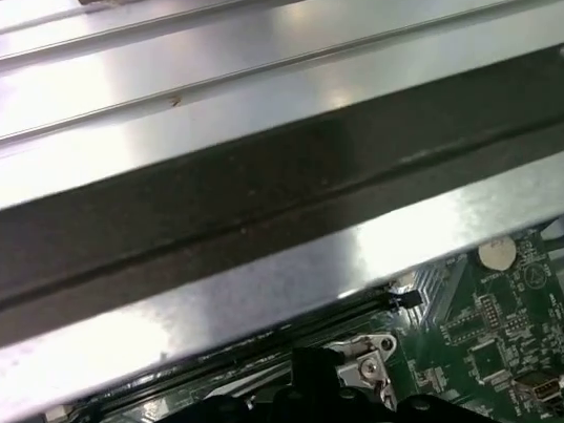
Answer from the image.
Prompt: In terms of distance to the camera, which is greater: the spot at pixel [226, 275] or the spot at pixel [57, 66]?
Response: spot at pixel [57, 66]

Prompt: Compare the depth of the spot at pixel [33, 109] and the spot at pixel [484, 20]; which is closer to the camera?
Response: spot at pixel [33, 109]

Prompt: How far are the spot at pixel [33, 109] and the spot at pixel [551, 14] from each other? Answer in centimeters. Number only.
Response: 30.0

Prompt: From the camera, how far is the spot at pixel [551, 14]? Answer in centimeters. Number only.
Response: 24.8

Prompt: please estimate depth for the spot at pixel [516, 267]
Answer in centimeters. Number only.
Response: 20.4

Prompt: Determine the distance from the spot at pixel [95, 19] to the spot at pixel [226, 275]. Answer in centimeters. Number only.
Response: 22.5

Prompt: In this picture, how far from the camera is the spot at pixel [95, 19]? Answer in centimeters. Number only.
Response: 21.6

